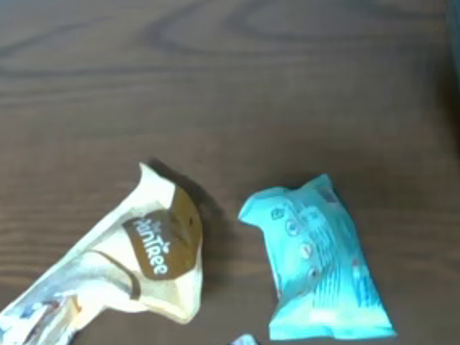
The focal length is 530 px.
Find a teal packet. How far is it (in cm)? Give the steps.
Location: (327, 297)
Endpoints: (295, 190), (332, 336)
Span in the image = √((332 − 295)² + (336 − 190)²) = 151 px
Actual span ≈ 10.2 cm
Depth = focal length × actual span ÷ span in the image = 530 × 10.2 ÷ 151 = 35.8 cm
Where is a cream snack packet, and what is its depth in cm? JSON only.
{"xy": [127, 269], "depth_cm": 38.2}
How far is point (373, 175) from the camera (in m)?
0.40
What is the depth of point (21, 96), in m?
0.55
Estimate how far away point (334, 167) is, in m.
0.41
